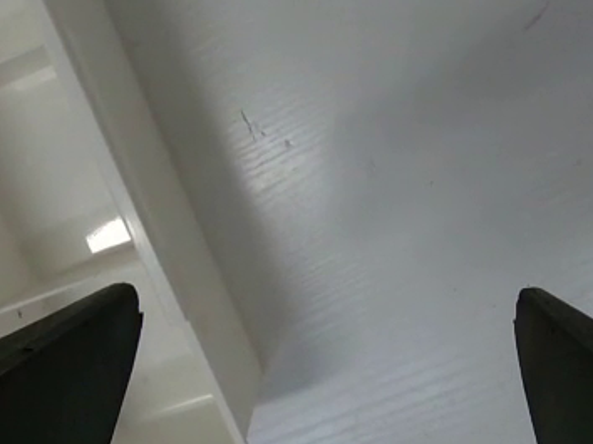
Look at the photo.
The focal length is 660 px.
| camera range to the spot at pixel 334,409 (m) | 0.302 |
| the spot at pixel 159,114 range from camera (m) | 0.281 |
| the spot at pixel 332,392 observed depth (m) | 0.300 |
